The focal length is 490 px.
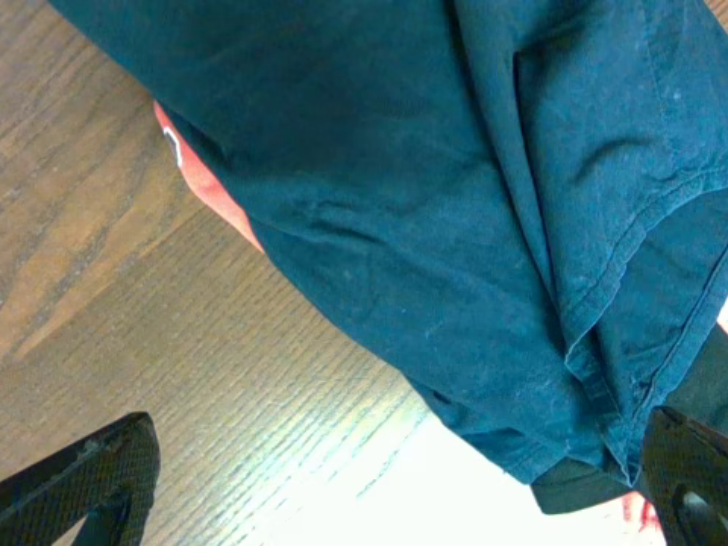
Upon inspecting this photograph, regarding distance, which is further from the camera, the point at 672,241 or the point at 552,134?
the point at 672,241

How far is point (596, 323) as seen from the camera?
21.0 centimetres

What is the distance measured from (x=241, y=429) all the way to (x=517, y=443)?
14.0 cm

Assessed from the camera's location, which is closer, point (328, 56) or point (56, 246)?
point (328, 56)

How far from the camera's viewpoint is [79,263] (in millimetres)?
252

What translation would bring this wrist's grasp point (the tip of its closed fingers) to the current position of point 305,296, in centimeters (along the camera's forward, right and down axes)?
(14.0, -3.3, -2.3)

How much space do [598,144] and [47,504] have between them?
0.231 meters

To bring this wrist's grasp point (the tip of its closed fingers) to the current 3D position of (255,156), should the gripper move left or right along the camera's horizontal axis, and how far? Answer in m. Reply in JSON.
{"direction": "left", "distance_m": 0.054}

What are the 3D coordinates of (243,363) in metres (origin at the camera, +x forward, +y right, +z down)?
(0.254, -0.061, 0.046)

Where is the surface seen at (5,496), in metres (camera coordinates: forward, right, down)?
(0.068, -0.047, 0.030)

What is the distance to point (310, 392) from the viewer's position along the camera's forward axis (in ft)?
0.836

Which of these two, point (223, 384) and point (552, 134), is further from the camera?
point (223, 384)

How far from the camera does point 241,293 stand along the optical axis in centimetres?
25.4

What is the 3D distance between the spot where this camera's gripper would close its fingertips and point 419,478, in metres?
0.179

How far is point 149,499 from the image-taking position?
0.098 metres

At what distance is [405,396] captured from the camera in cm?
25.6

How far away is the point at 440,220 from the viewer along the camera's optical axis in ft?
0.725

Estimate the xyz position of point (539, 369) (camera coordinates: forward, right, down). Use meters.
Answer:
(0.229, 0.084, 0.046)

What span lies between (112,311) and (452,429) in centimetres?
18.0

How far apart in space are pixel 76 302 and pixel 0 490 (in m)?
0.205

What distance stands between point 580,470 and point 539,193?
14.6 centimetres

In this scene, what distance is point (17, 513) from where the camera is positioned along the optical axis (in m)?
0.067

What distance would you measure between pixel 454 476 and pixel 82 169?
0.246m

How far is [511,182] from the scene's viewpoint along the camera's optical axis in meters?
0.211

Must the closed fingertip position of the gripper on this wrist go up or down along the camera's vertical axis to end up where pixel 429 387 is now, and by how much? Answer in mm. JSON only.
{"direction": "down", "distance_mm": 20}
